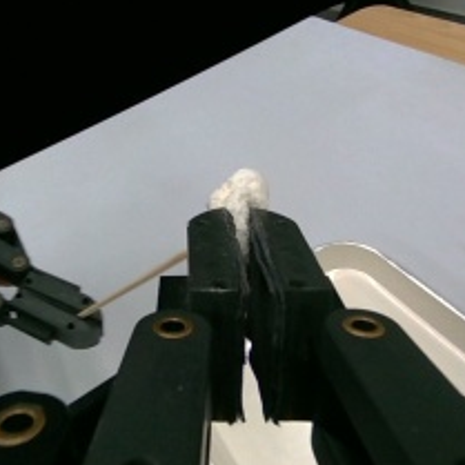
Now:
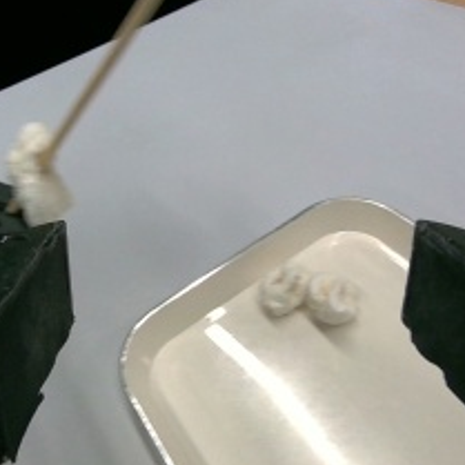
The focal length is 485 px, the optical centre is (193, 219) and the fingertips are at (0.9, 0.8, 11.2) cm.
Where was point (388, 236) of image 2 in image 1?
[376, 274]
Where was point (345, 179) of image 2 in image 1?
[348, 224]
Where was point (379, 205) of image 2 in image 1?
[370, 250]
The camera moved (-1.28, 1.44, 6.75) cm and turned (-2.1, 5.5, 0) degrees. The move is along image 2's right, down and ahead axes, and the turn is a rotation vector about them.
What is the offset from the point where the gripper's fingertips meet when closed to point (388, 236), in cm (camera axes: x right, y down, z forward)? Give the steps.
Match in image 1: (376, 274)
Lens distortion: small
Corrected for the turn = (376, 274) rotated by (2.1, -5.5, 0) degrees = (324, 255)
Parallax in x = 324 - 388 = -64 px
Pixels from centre = 324 - 193 = 131 px
Depth = (focal length × move right - pixels from centre × move ahead) / parallax = (485 × (-1.28) - 131 × 6.75) / (-64) = (-620.8 - 884.25) / (-64) = -1505.05 / (-64) = 23.5 cm
Right of the camera = (x - centre x) × depth / focal length = (388 - 193) × 23.5 / 485 = 9.4 cm
Down from the camera = (y - centre y) × depth / focal length = (236 - 219) × 23.5 / 485 = 0.8 cm
From the fingertips = (right, down, depth) - fingertips = (9.4, 0.8, 23.5) - (0.9, 0.8, 11.2) = (8.5, 0.0, 12.3) cm
Between the fingers? no
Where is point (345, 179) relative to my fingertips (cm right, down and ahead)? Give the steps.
Match in image 1: (348, 224)
Lens distortion: small
Corrected for the turn = (348, 224) rotated by (2.1, -5.5, 0) degrees = (298, 206)
Parallax in x = 298 - 345 = -47 px
Pixels from centre = 298 - 193 = 105 px
Depth = (focal length × move right - pixels from centre × move ahead) / parallax = (485 × (-1.28) - 105 × 6.75) / (-47) = (-620.8 - 708.75) / (-47) = -1329.55 / (-47) = 28.3 cm
Right of the camera = (x - centre x) × depth / focal length = (345 - 193) × 28.3 / 485 = 8.9 cm
Down from the camera = (y - centre y) × depth / focal length = (179 - 219) × 28.3 / 485 = -2.3 cm
From the fingertips = (right, down, depth) - fingertips = (8.9, -2.3, 28.3) - (0.9, 0.8, 11.2) = (8.0, -3.1, 17.1) cm
Between the fingers? no
